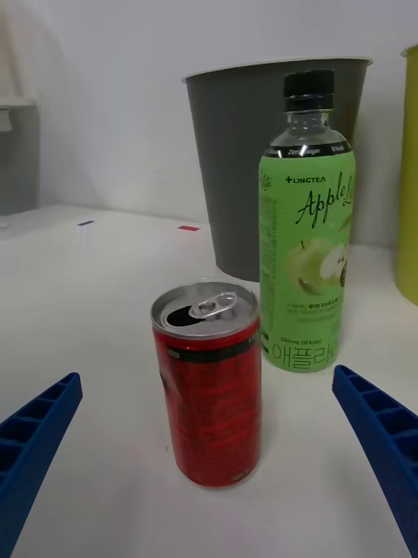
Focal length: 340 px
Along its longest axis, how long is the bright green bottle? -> 20.6cm
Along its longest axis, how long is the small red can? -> 11.2cm
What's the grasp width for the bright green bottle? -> 6.0cm
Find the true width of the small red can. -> 4.9cm
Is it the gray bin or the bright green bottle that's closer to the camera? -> The bright green bottle
